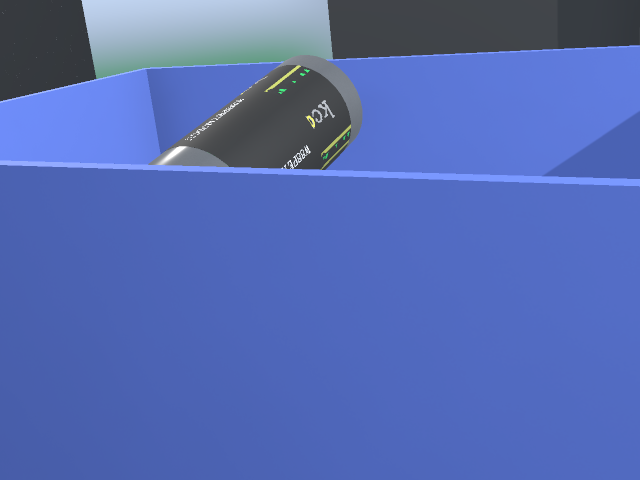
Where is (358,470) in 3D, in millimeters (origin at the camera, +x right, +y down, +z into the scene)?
(12, 71, 242)

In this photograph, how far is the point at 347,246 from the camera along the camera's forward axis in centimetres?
21.7

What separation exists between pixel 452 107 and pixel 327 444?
0.264 meters

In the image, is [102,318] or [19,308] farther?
[19,308]

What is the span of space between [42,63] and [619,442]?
2.213 meters

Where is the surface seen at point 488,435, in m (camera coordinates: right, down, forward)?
(0.046, 0.053, 0.215)

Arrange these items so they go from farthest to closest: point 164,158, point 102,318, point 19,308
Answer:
point 164,158, point 19,308, point 102,318

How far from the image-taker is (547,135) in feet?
1.429

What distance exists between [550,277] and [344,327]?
2.44 inches

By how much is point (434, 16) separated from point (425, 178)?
0.480 metres

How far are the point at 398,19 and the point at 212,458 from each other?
483 millimetres

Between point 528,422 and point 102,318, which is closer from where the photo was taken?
point 528,422

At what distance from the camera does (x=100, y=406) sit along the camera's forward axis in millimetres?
291

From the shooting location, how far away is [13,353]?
30.6 centimetres

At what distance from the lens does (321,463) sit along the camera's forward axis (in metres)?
0.248

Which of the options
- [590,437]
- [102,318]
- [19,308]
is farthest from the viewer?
[19,308]

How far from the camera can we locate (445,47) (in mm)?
648

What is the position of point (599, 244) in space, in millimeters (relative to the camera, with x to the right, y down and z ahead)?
(65, 1, 184)

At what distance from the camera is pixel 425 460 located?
22.8 centimetres

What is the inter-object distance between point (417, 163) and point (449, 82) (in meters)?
0.053

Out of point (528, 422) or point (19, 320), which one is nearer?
point (528, 422)

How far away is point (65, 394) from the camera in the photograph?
29.9 centimetres

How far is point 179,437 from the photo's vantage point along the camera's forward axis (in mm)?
276
